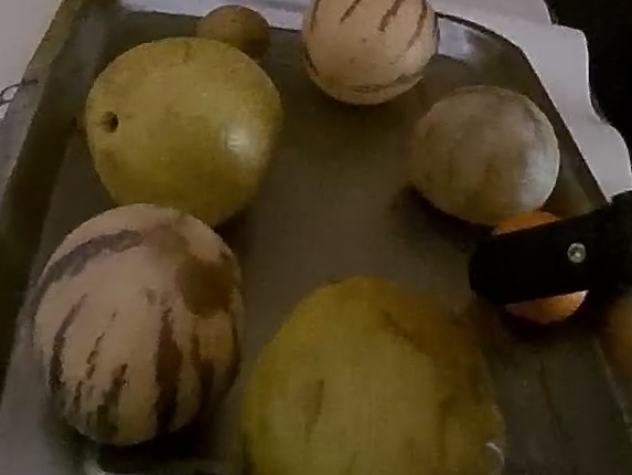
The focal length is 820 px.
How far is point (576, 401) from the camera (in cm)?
22.1
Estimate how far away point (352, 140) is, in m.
0.29
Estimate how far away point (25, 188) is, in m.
0.22
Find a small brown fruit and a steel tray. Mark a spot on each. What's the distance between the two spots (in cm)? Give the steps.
Small brown fruit: pixel (242, 17), depth: about 29.9 cm
Steel tray: pixel (603, 405), depth: about 22.2 cm
Difference in the image plane: about 17.9 cm
Depth difference = 29.9 - 22.2 = 7.7 cm
Distance = sqrt(difference in the image plane^2 + depth difference^2) = sqrt(17.9^2 + 7.7^2) = 19.5 cm
